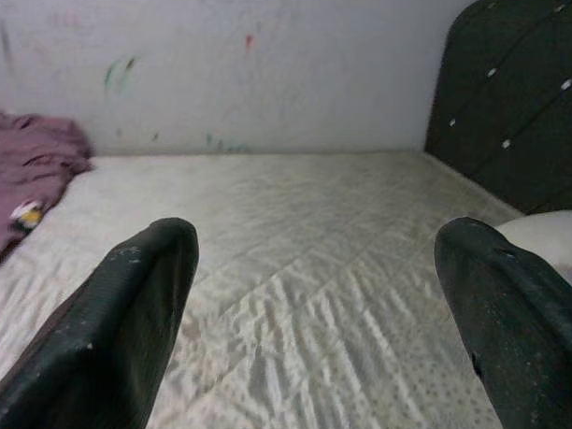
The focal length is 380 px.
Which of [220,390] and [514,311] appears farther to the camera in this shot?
[220,390]

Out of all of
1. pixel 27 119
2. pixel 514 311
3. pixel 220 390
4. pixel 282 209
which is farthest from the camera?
pixel 27 119

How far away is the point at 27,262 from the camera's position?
30.21 inches

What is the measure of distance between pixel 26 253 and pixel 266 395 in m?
0.60

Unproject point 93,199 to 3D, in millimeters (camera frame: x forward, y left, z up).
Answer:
(1020, 511, 40)

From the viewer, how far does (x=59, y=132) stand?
3.931 feet

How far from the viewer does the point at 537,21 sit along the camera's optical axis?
0.97m

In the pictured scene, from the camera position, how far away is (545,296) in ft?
0.21

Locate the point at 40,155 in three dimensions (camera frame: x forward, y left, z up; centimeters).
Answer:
(110.9, 70.7, 17.0)

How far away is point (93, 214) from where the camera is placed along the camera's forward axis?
947 mm

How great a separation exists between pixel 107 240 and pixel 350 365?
58.9 centimetres

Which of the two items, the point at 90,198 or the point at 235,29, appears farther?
the point at 235,29

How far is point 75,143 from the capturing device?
121.4 centimetres

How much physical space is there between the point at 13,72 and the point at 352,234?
113.7 cm

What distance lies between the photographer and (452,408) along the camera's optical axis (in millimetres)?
504

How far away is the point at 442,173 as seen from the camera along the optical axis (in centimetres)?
129.1

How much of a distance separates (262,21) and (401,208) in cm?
74.4

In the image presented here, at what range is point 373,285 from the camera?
73.4 centimetres

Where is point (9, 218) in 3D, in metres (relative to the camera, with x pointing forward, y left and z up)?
(0.874, 0.627, -0.009)

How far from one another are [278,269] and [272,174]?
0.52 metres

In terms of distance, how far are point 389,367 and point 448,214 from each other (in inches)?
23.07

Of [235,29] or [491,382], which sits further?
[235,29]

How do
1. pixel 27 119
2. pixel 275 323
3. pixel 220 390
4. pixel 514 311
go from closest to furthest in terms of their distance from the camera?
pixel 514 311 < pixel 220 390 < pixel 275 323 < pixel 27 119
